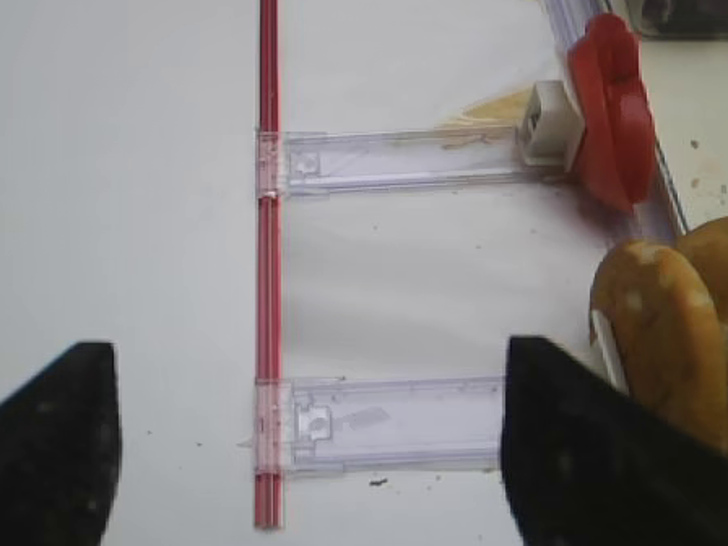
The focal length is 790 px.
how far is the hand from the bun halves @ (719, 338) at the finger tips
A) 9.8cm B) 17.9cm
B
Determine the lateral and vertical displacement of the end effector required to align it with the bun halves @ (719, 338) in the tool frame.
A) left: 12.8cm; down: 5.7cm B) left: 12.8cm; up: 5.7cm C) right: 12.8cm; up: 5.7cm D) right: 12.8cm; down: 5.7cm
D
